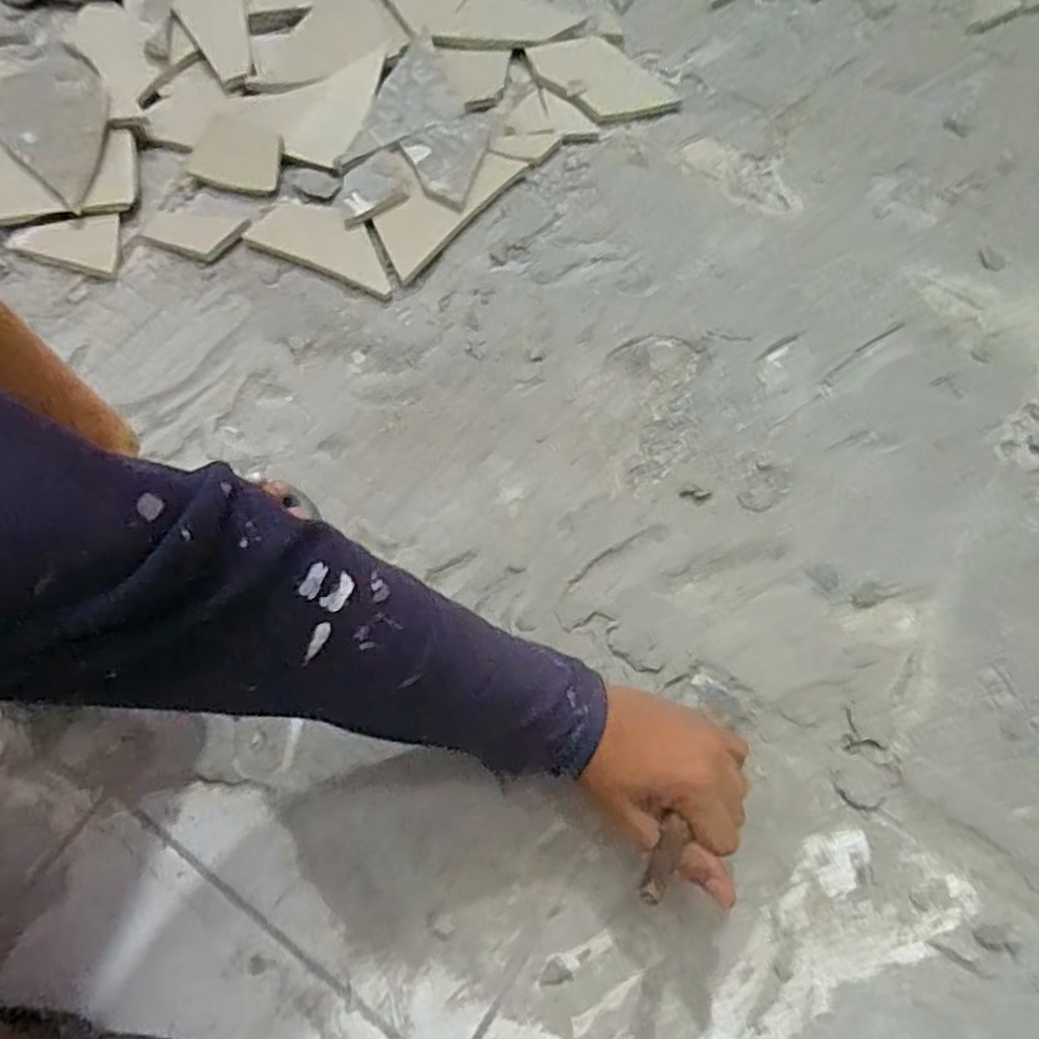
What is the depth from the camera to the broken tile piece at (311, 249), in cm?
68.5
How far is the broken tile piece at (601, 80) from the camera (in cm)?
78.9
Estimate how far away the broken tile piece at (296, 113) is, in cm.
73.9
